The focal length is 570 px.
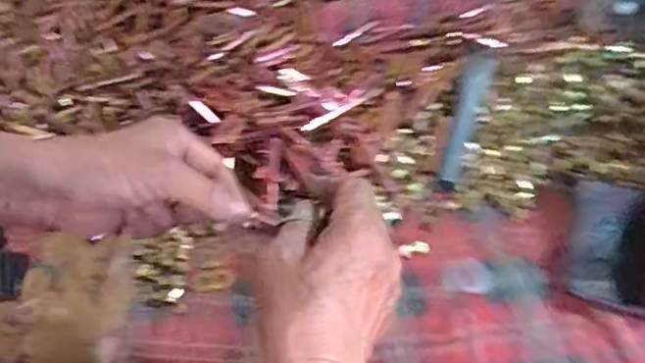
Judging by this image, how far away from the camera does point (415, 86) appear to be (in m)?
0.761

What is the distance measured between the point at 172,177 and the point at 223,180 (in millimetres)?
36

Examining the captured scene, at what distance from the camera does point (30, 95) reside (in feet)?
2.456

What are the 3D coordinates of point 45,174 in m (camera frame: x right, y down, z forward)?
(-0.152, -0.004, 0.314)

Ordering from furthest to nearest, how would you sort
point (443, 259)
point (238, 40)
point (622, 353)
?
point (238, 40) > point (443, 259) > point (622, 353)

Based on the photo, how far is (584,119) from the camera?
0.717m

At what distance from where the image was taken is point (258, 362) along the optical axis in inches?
18.64

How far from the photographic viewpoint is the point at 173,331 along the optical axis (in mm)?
501

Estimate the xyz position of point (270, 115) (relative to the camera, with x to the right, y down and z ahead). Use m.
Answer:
(-0.059, -0.074, 0.638)

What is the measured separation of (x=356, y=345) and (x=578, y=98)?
23.31 inches

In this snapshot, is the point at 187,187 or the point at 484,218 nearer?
the point at 187,187

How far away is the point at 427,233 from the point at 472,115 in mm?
190

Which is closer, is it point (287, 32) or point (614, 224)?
point (614, 224)

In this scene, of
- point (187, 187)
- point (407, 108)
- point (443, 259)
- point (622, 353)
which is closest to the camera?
point (187, 187)

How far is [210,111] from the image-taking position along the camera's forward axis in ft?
2.106

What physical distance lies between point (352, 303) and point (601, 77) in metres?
0.610

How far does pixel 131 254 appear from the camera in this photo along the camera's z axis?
560 mm

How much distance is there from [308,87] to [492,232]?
0.263 m

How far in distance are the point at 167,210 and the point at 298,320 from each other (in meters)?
0.128

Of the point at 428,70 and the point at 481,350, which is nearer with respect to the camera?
the point at 481,350

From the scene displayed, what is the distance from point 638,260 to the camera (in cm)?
53.5

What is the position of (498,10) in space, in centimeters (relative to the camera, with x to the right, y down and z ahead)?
(28.1, -27.4, 91.4)

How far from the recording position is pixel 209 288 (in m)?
0.534
